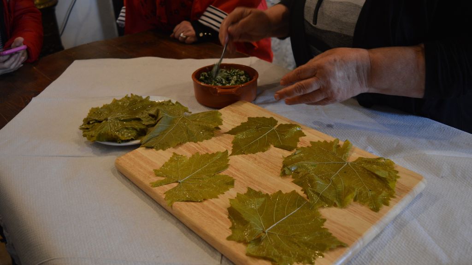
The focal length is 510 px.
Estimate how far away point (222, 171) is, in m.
0.89
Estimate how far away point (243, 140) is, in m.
0.96
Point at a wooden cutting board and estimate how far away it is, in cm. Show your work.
Location: (263, 181)
Edges: (115, 163), (398, 212)
Apparent size = √((398 - 115)² + (212 - 163)²) = 287 px
Physical size ≈ 47.8 cm
Distance = focal length · physical size / apparent size = 510 · 47.8 / 287 = 84.9 cm
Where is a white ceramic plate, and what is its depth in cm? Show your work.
Location: (133, 141)
Edges: (116, 146), (162, 96)
Apparent size = √((162 - 116)² + (146 - 96)²) = 68 px
Physical size ≈ 13.0 cm
Distance = focal length · physical size / apparent size = 510 · 13.0 / 68 = 97.5 cm
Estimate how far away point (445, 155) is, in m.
0.94
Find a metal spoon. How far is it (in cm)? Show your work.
Location: (217, 64)
Edges: (213, 78), (227, 36)
Apparent size = √((227 - 213)² + (78 - 36)²) = 44 px
Physical size ≈ 10.3 cm
Distance = focal length · physical size / apparent size = 510 · 10.3 / 44 = 119.4 cm
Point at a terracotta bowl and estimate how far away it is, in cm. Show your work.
Location: (224, 91)
Edges: (194, 91), (256, 84)
Apparent size = √((256 - 194)² + (91 - 84)²) = 62 px
Physical size ≈ 13.8 cm
Distance = focal length · physical size / apparent size = 510 · 13.8 / 62 = 113.5 cm
